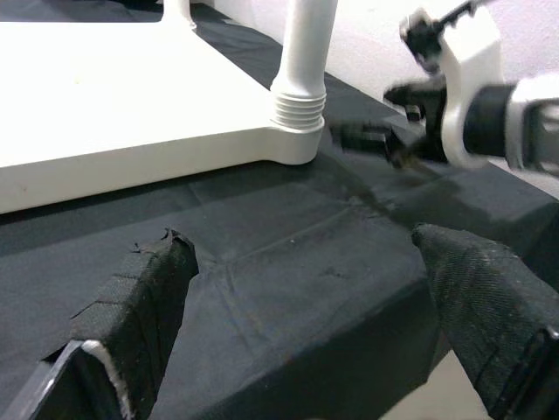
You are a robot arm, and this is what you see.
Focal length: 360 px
Find the depth of the spot at pixel (170, 313).
=> 8.5 centimetres.
Nearer to camera: the spot at pixel (481, 123), or the spot at pixel (251, 134)?
=> The spot at pixel (481, 123).
Quick one: depth of the spot at pixel (217, 341)?
=> 19.4 centimetres.
Say the depth of the spot at pixel (395, 290).
=> 23.8 centimetres.
Guess how far the spot at pixel (192, 372) is from the lens.
=> 18.0 centimetres.
What distance is the spot at pixel (455, 173) from the camera at?
=> 36.9 centimetres.
how far between the spot at pixel (481, 123) and the spot at pixel (395, 290)
=> 12.3 centimetres.
